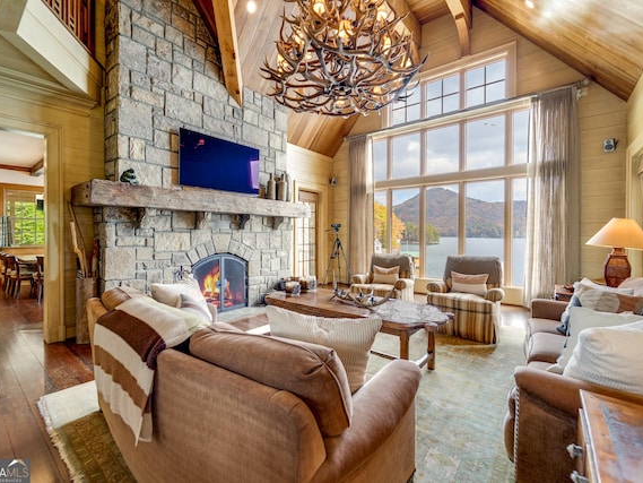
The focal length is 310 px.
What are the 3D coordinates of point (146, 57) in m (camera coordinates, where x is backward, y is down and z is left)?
(-3.69, -2.17, 2.06)

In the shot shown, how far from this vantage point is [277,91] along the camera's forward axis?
113 inches

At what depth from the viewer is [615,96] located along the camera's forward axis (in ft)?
14.3

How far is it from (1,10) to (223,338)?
118 inches

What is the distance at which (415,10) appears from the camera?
575 cm

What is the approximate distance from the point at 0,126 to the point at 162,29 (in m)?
2.04

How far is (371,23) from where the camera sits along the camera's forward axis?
8.17ft

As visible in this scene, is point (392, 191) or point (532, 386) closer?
point (532, 386)

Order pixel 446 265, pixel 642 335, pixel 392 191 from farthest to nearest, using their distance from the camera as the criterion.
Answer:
pixel 392 191 → pixel 446 265 → pixel 642 335

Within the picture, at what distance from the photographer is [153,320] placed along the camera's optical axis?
1.37 m

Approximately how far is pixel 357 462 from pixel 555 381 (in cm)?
88

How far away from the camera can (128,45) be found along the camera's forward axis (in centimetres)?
353

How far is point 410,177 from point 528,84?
2.35m

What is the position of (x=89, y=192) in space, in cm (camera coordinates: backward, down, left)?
(-310, -48, 230)

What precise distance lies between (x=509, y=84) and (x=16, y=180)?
34.4 feet

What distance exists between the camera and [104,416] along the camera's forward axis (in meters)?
1.97

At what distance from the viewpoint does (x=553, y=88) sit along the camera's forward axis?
4760 mm

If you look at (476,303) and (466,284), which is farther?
(466,284)

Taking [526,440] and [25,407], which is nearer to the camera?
[526,440]

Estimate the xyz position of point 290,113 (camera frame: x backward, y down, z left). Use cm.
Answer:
(-582, -237, 56)

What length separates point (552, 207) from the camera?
15.5 ft

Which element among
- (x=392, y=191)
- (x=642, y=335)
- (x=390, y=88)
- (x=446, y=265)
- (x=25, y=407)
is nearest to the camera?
(x=642, y=335)

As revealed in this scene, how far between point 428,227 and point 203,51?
482cm
